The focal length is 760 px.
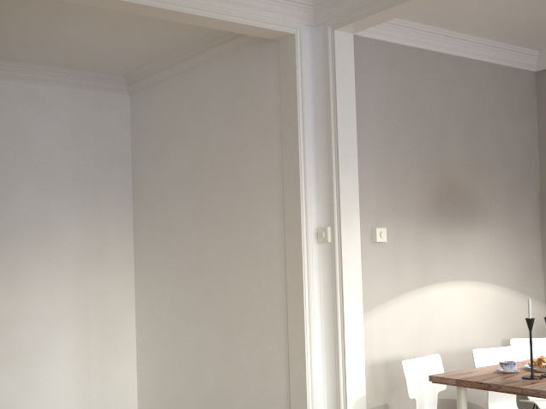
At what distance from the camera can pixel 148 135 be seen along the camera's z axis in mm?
5605

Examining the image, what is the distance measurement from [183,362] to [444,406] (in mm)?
1734

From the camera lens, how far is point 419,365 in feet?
14.1

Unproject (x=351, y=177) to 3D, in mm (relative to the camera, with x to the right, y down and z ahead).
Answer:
(434, -148, 4264)

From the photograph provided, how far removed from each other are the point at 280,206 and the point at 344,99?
0.69 m

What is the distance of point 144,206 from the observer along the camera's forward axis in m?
5.64

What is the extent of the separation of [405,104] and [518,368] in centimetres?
173

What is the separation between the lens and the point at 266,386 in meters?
4.45

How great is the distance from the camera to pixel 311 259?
13.9 ft

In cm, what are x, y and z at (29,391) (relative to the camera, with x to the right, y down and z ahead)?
(-170, 131, 515)

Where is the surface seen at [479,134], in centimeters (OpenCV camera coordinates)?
(138, -47, 526)

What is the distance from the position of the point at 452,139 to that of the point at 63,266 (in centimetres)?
283

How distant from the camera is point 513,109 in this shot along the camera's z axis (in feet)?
18.1

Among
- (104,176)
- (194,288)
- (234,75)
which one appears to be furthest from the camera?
(104,176)

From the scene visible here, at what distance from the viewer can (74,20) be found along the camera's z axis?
441 centimetres

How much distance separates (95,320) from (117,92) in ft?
5.70

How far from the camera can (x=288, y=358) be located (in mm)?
4293

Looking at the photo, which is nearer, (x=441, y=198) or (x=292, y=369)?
(x=292, y=369)

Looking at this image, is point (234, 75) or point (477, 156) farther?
point (477, 156)

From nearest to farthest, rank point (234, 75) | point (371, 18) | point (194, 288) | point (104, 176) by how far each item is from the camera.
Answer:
point (371, 18), point (234, 75), point (194, 288), point (104, 176)

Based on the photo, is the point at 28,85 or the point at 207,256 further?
the point at 28,85

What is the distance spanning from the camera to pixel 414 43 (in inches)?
192

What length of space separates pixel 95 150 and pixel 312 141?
2030mm
